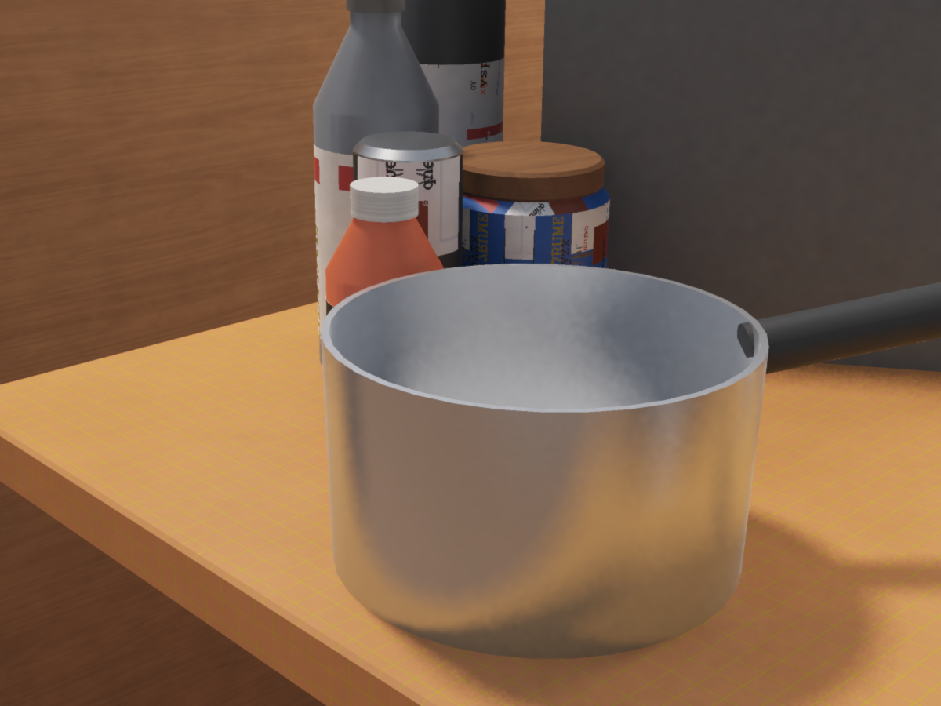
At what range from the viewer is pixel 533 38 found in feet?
4.46

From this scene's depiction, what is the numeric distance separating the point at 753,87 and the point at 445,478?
13.82 inches

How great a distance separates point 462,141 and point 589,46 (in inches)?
4.14

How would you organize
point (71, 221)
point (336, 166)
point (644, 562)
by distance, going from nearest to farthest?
point (644, 562) → point (336, 166) → point (71, 221)

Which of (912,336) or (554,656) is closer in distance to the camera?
(554,656)

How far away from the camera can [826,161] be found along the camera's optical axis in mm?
735

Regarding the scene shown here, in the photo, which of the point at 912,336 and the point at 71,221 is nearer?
the point at 912,336

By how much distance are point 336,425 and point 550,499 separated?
91 mm

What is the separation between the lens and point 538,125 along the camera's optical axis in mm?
1396

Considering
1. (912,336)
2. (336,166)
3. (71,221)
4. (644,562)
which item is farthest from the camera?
(71,221)

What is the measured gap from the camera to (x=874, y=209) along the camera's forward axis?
2.424 ft

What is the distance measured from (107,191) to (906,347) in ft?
2.03

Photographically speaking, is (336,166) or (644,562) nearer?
(644,562)

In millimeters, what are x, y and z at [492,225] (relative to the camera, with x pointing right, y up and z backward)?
(11, 63, -685)

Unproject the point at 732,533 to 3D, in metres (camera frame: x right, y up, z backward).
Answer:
(0.097, -0.066, -0.514)

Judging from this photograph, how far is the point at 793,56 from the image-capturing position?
0.72 meters

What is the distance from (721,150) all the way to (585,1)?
0.11 meters

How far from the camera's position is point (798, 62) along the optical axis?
72.0 centimetres

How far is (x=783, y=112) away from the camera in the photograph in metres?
0.73

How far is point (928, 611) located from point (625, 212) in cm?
30.9

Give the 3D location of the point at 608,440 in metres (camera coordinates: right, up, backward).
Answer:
(0.046, -0.029, -0.460)

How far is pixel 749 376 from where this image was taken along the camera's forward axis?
49.0cm

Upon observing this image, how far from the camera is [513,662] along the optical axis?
19.18 inches
